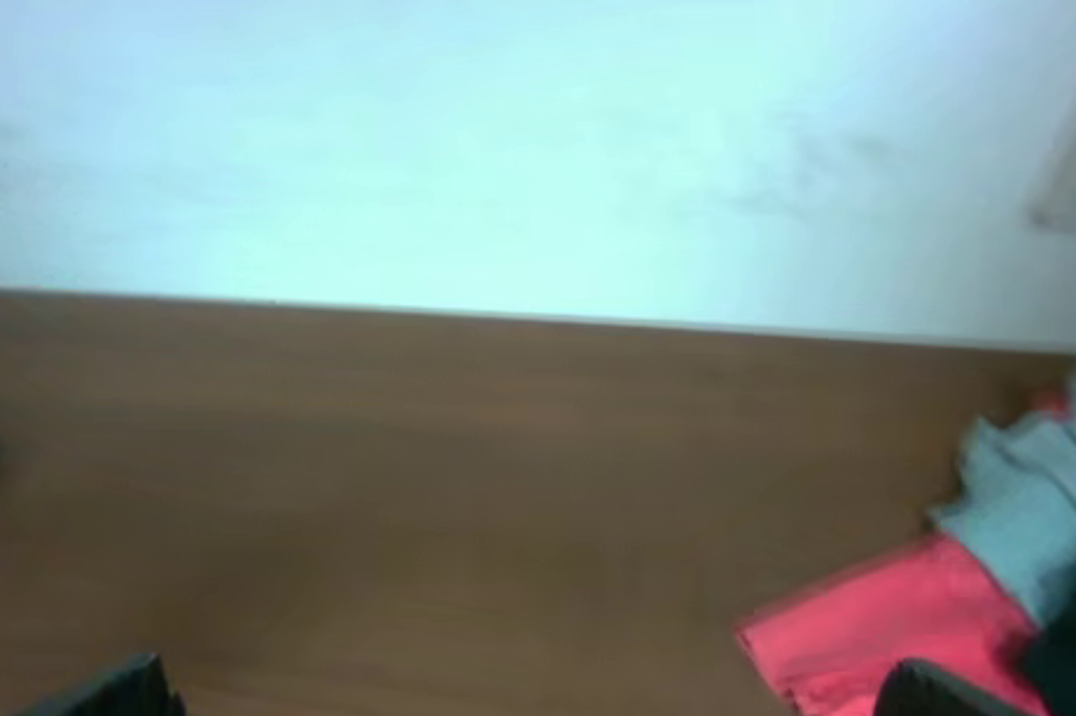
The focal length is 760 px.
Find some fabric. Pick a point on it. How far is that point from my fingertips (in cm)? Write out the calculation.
Where the fingertips would meet: at (521, 695), depth ≈ 9.5 cm
Fabric: at (916, 607), depth ≈ 50.5 cm
Forward = object depth - fingertip depth = 50.5 - 9.5 = 41.0 cm
Right of the fingertips ≈ 26.4 cm
Down from the fingertips ≈ 9.3 cm
Distance = √(forward² + right² + down²) = √(41.0² + 26.4² + 9.3²) = 49.6 cm
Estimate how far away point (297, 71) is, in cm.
59.0
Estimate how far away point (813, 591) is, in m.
0.519
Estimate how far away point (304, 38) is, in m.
0.572
